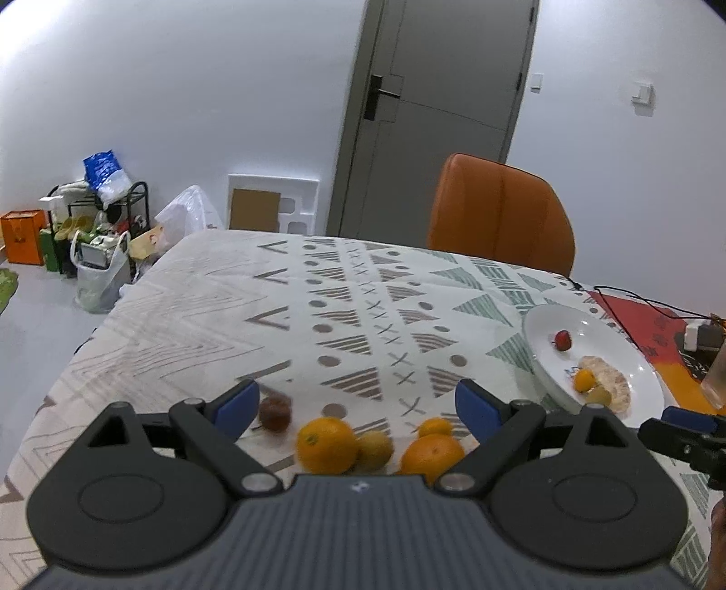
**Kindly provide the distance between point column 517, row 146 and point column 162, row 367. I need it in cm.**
181.7 centimetres

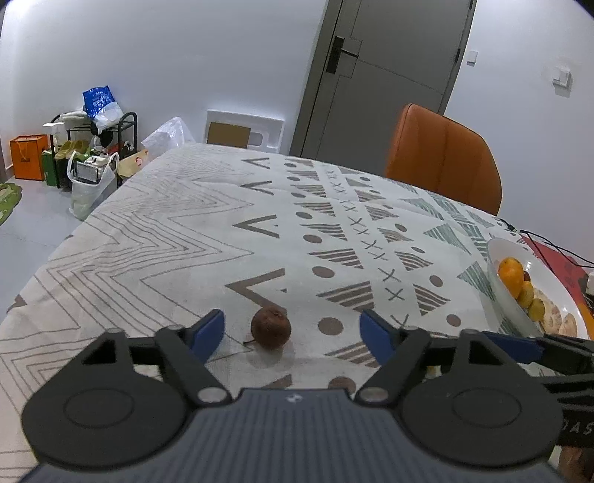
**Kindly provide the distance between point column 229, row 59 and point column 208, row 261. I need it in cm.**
150.4 centimetres

